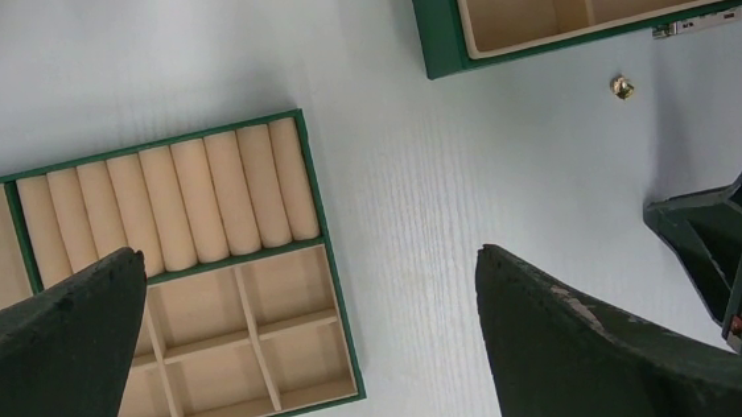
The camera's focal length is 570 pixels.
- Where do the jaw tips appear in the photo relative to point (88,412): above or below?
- The jaw tips appear above point (88,412) in the photo.
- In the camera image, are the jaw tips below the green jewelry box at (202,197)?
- Yes.
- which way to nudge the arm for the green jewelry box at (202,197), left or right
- The lateral correction needed for the green jewelry box at (202,197) is to the left.
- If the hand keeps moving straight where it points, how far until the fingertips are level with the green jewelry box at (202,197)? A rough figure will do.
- Along the gripper's pointing direction, the green jewelry box at (202,197) lies ahead of the fingertips by 4 inches.
